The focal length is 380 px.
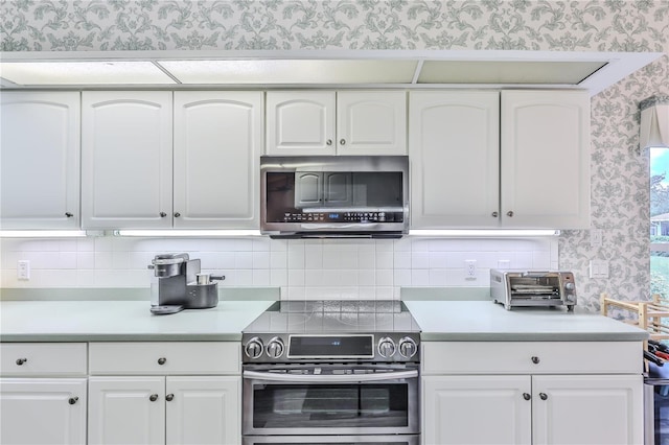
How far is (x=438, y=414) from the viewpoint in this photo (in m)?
1.63

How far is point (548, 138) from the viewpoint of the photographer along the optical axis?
1962mm

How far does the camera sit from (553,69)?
181 cm

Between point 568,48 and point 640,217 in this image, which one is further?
point 640,217

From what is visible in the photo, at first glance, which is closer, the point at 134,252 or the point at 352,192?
the point at 352,192

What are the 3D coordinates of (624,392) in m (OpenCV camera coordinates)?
(1.24, 0.73, 1.63)

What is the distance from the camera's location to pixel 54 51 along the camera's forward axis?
170cm

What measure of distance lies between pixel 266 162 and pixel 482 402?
1.49 m

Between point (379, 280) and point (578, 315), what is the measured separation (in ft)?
3.40

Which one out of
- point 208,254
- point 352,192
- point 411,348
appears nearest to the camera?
point 411,348

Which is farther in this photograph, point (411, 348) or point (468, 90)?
point (468, 90)

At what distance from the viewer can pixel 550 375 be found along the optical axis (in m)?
1.64

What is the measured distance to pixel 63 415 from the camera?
163 centimetres

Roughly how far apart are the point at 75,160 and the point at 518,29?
2.27 m

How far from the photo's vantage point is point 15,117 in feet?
6.48

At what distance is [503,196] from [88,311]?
2.25 m

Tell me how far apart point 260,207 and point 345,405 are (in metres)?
1.01

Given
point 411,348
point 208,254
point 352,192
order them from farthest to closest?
point 208,254 → point 352,192 → point 411,348

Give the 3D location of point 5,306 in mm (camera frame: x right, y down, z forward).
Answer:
(-1847, 473, 2145)

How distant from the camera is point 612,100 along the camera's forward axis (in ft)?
7.45

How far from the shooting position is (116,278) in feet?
7.55

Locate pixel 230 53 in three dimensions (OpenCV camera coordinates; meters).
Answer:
(-0.45, -0.73, 1.64)

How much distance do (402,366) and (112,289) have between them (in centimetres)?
175
